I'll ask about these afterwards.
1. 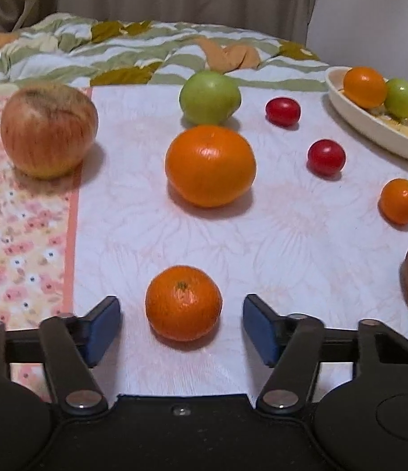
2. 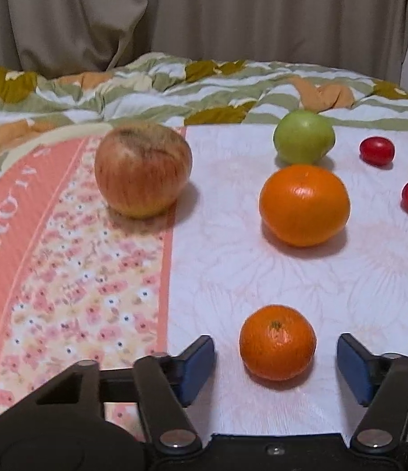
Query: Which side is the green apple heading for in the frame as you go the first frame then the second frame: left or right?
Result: right
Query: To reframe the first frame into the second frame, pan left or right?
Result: left
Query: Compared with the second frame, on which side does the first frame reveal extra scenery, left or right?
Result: right
